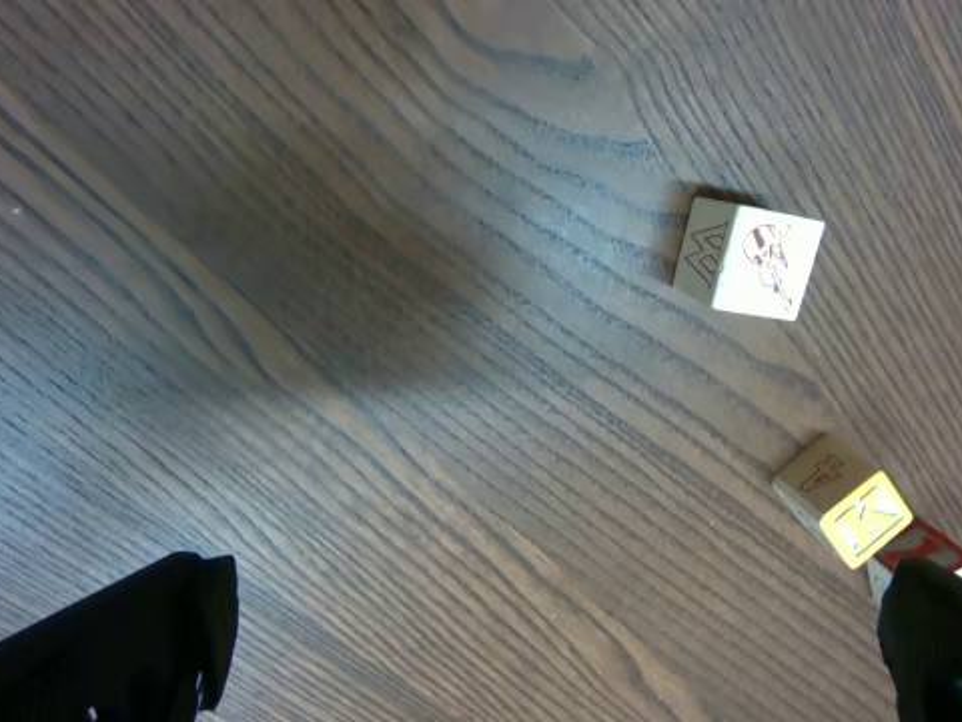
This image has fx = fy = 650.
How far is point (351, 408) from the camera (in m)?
0.206
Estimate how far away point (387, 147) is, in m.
0.184
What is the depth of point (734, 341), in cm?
23.0
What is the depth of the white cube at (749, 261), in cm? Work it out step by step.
Real span ≈ 3.8 cm
Opposite edges: (682, 247), (810, 274)
Span in pixels = √((810 - 682)² + (274 - 247)²) = 131 px
Depth = focal length · real span / span in pixels = 650 · 3.8 / 131 = 18.9 cm
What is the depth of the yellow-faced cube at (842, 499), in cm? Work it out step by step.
Real span ≈ 3.2 cm
Opposite edges: (808, 528), (879, 469)
Span in pixels = √((879 - 808)² + (528 - 469)²) = 92 px
Depth = focal length · real span / span in pixels = 650 · 3.2 / 92 = 22.6 cm
